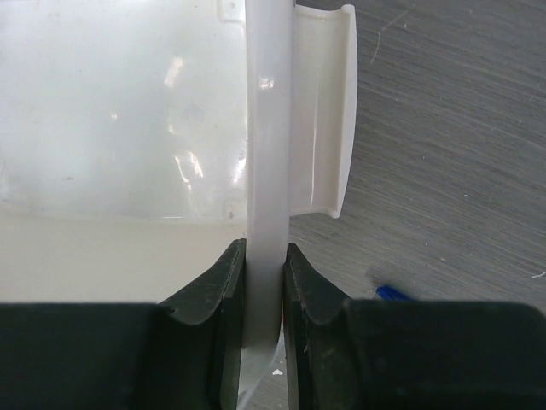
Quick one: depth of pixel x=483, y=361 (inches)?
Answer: I'd estimate 1.2 in.
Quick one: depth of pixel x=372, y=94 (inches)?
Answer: I'd estimate 12.5 in.
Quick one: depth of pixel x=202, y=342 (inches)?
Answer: I'd estimate 2.1 in.
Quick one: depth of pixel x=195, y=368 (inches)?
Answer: I'd estimate 2.3 in.
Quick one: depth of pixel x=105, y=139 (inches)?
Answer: I'd estimate 10.7 in.
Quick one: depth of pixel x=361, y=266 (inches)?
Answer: I'd estimate 13.1 in.
